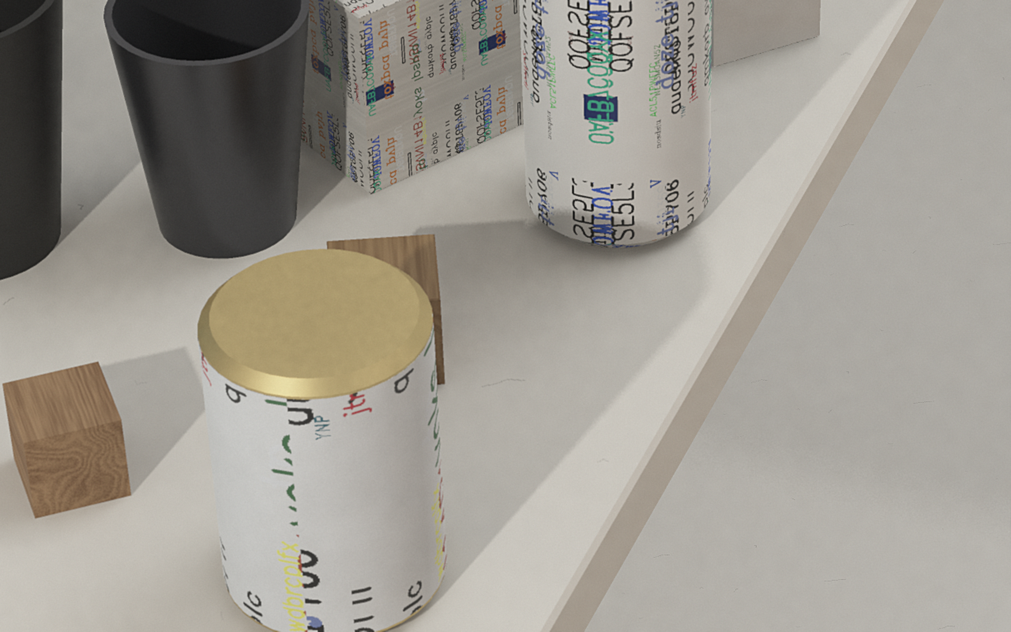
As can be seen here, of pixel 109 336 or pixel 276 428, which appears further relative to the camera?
pixel 109 336

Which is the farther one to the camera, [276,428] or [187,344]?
[187,344]

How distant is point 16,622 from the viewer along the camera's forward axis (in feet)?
3.73

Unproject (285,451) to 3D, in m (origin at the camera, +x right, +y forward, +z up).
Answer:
(-0.068, 1.071, -0.042)

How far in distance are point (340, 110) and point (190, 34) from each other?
6.4cm

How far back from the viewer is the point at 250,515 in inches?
43.15

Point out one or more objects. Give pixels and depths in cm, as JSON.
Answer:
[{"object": "cup", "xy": [216, 115], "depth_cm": 124.0}, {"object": "can", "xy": [325, 442], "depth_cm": 106.7}]

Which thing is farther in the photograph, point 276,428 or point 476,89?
point 476,89

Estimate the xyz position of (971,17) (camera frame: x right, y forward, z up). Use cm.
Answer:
(42.0, 312.2, 26.9)

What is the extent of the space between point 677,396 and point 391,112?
0.17m

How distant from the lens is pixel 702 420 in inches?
49.13

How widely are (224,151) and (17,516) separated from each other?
0.529 feet

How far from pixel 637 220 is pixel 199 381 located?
0.17 meters

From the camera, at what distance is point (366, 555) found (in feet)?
3.61

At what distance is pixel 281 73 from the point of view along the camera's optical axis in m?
1.24

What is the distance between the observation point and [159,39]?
1287mm

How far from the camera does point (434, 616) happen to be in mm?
1132

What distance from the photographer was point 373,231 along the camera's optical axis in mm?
1300
